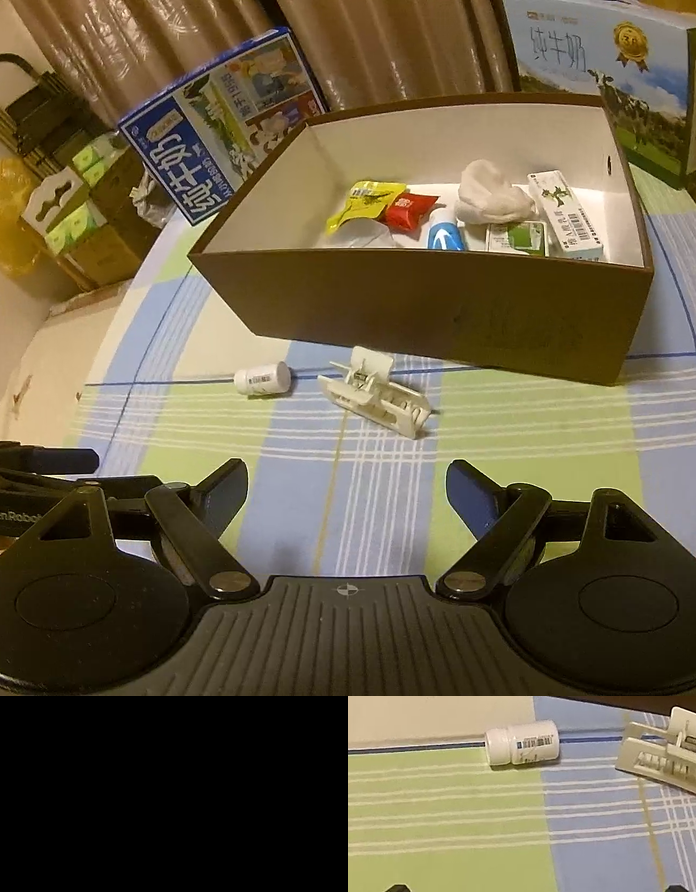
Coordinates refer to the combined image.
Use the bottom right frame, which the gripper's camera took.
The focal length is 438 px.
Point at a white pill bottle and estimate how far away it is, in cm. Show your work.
Pixel: (522, 744)
Opposite edges: (486, 750), (559, 739)
Size in the image = √((559 - 486)² + (750 - 739)²) = 74 px
True size ≈ 4.9 cm
Depth = focal length · true size / size in the image = 438 · 4.9 / 74 = 29.0 cm
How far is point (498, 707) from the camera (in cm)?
31.9
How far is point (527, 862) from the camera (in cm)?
27.2
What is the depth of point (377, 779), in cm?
28.2
